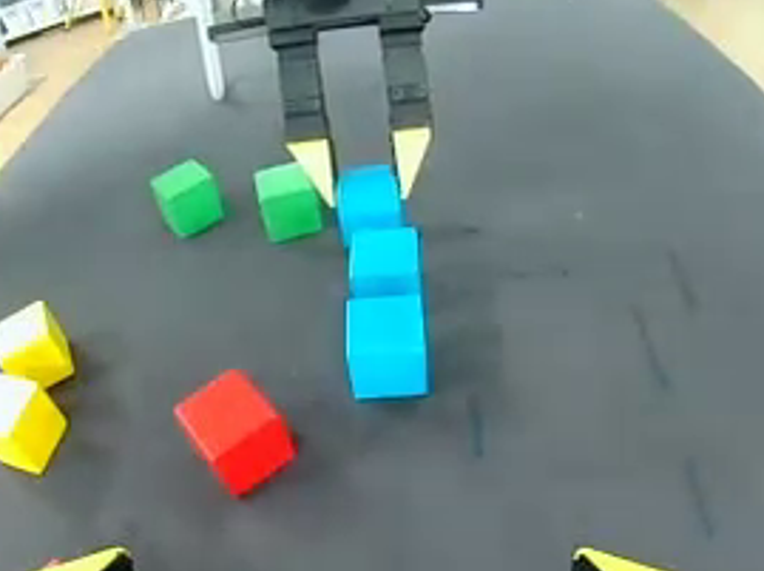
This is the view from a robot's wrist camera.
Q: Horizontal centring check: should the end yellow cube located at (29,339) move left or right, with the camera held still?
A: Right.
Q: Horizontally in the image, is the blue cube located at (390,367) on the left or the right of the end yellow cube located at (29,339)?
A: Right.
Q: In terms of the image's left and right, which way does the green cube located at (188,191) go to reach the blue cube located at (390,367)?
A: Right.
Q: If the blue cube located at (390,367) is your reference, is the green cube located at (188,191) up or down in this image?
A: Up.
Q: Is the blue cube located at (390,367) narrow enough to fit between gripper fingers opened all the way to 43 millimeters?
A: Yes.
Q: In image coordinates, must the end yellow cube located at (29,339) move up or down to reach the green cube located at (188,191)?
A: Up.
